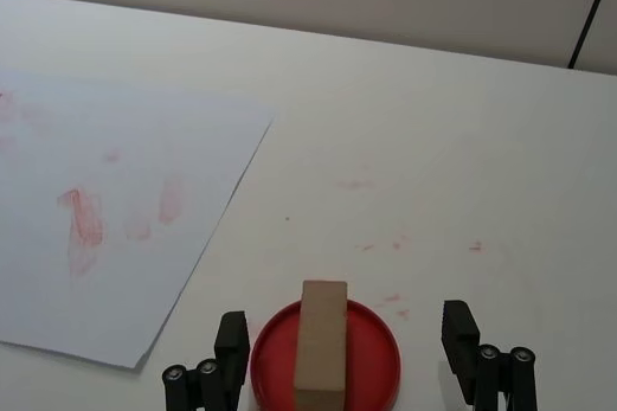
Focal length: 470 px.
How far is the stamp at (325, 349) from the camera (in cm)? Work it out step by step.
True size ~ 2.0 cm
Edges: (297, 349), (346, 350)
Apparent size = sqrt((346 - 297)**2 + (350 - 349)**2) = 49 px
Depth = focal length * true size / apparent size = 470 * 2.0 / 49 = 19.2 cm
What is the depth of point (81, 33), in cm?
40.3
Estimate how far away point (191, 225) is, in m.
0.27
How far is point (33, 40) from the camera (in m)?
0.39
